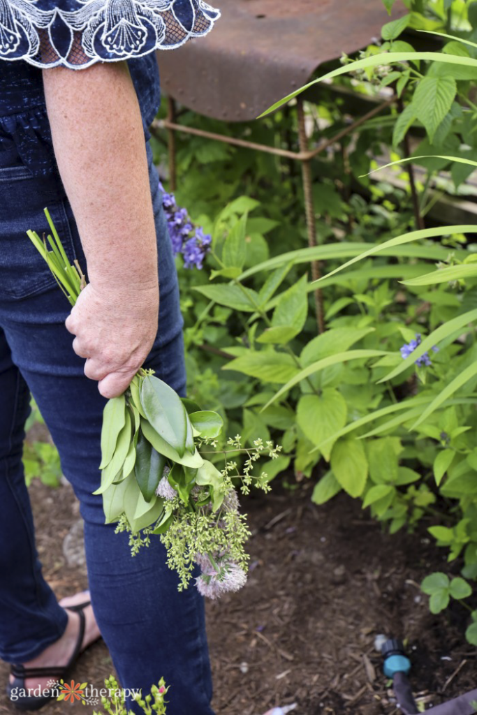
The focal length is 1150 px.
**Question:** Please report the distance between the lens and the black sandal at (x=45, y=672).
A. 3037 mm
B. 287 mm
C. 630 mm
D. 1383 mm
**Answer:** D

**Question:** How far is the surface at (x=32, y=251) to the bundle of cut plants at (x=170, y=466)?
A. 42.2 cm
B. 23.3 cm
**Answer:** B

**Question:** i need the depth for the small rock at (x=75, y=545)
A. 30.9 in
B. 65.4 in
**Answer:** B

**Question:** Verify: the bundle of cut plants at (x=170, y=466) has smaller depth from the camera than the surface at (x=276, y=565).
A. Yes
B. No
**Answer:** A

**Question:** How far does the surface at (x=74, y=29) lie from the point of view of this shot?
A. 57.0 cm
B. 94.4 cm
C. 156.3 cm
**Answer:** B

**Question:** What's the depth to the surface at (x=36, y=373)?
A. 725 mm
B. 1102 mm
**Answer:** B

